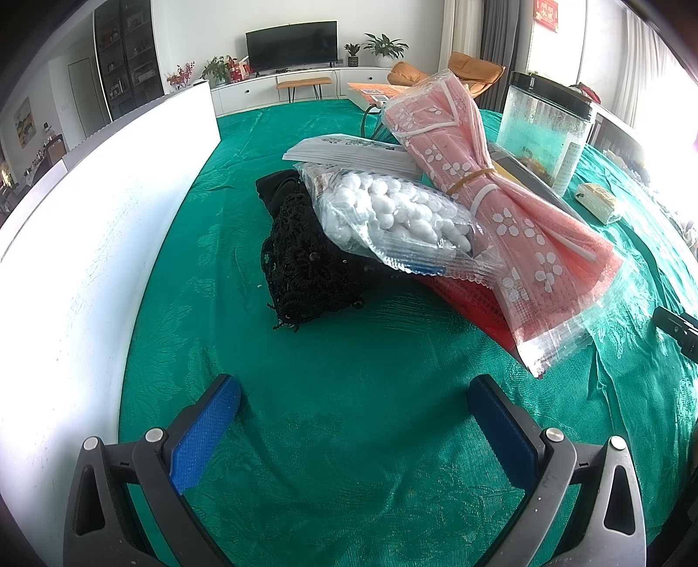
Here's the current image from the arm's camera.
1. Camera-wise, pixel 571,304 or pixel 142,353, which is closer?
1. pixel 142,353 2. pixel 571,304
2
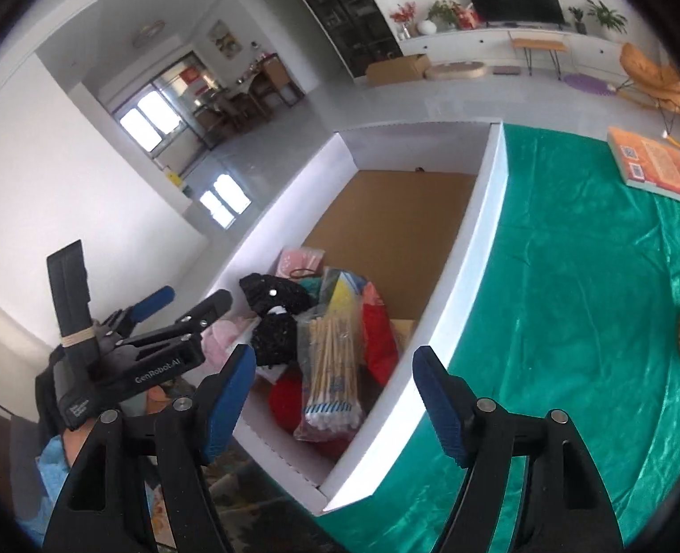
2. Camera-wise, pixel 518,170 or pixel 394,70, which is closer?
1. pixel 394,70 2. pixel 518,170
2
